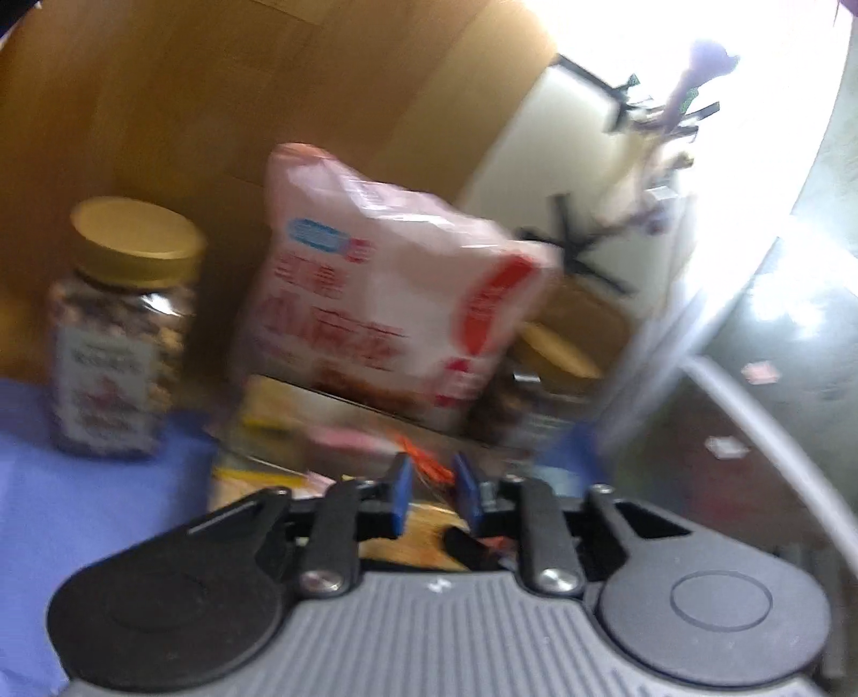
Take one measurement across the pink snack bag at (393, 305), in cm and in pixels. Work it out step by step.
True span ~ 15.7 cm
Edge pixels: (370, 406), (419, 193)
Apparent span = sqrt((419 - 370)**2 + (406 - 193)**2) = 219 px
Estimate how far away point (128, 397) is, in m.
0.19
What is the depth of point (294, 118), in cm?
21.7
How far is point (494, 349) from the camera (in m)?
0.33
